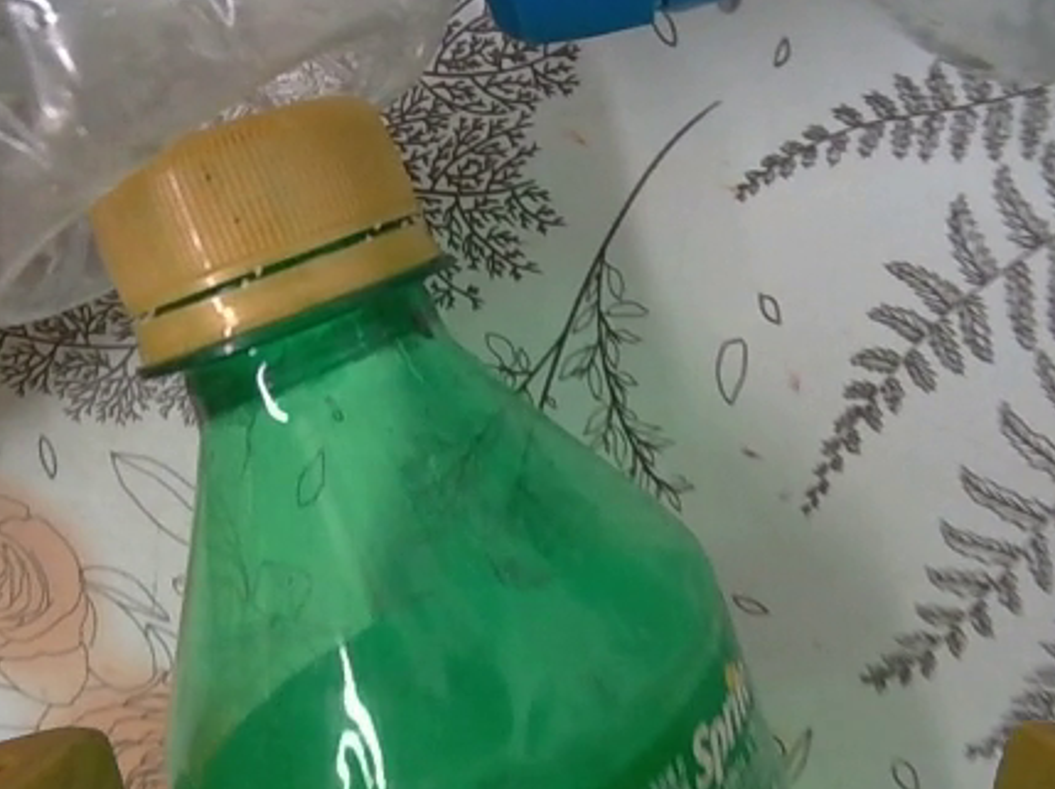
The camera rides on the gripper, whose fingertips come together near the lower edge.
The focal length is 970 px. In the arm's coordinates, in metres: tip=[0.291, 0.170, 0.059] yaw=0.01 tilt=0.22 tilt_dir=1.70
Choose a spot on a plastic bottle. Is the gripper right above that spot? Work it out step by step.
Plastic bottle: at (6, 18)
Spot straight below the gripper: (559, 776)
Offset right in the image: about -0.037 m
Offset up in the image: about 0.067 m
Image right, in the arm's axes = (cos(yaw), sin(yaw)) = (cos(0.01), sin(0.01)) = (1.000, 0.010)
Image up, in the arm's axes = (-sin(yaw), cos(yaw)) = (-0.010, 1.000)
Move = offset right * image right + offset up * image up = -0.037 * (1.000, 0.010) + 0.067 * (-0.010, 1.000) = (-0.038, 0.067) m
Target = tip + move = (0.291, 0.170) + (-0.038, 0.067) = (0.253, 0.237) m
Length of the move = sqrt((-0.038)^2 + 0.067^2) = 0.077 m
Lined up (within 0.02 m)? 0.077 >= 0.02, so no
